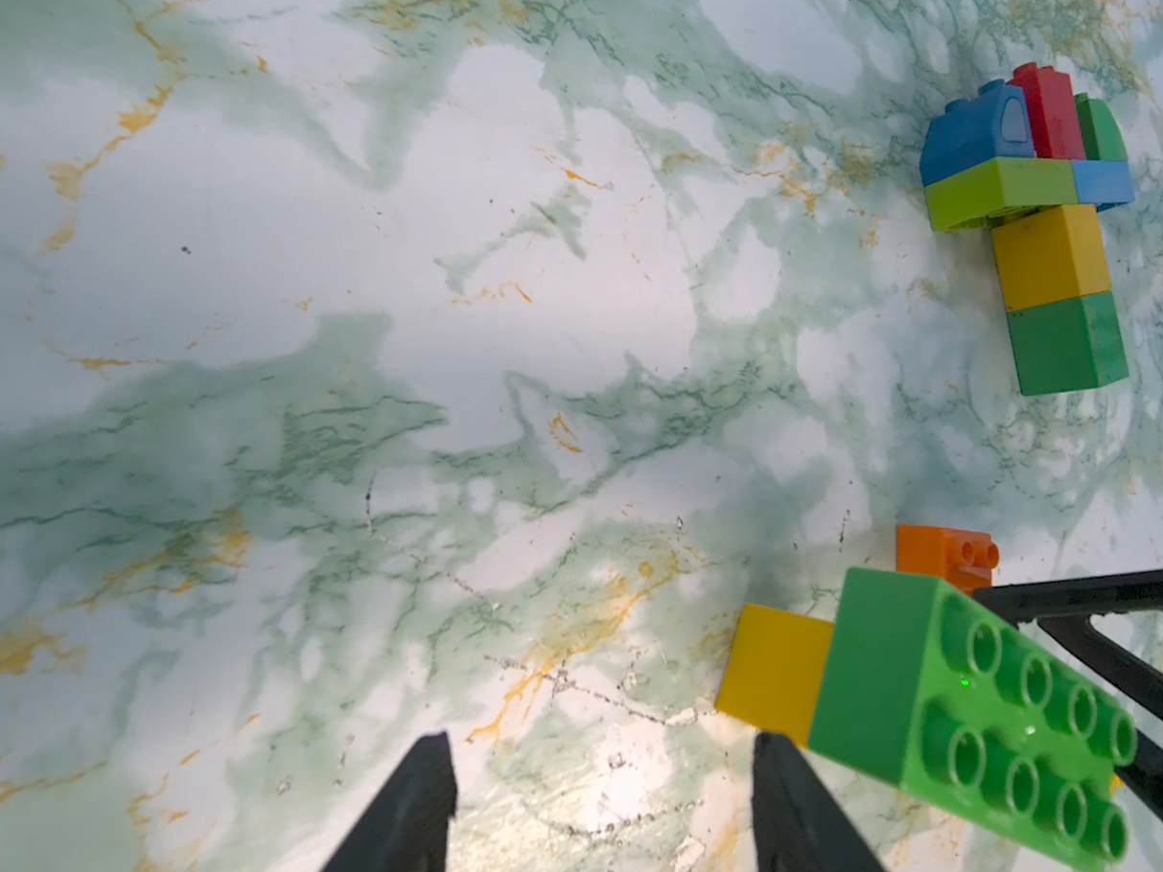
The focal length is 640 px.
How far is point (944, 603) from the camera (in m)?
0.11
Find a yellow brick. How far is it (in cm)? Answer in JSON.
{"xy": [1049, 246], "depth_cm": 28.7}
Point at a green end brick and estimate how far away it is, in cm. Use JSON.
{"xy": [953, 710], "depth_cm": 10.6}
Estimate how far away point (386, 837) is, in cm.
7.1
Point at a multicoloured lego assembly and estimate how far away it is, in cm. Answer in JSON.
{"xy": [1023, 163], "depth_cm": 26.5}
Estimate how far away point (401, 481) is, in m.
0.16
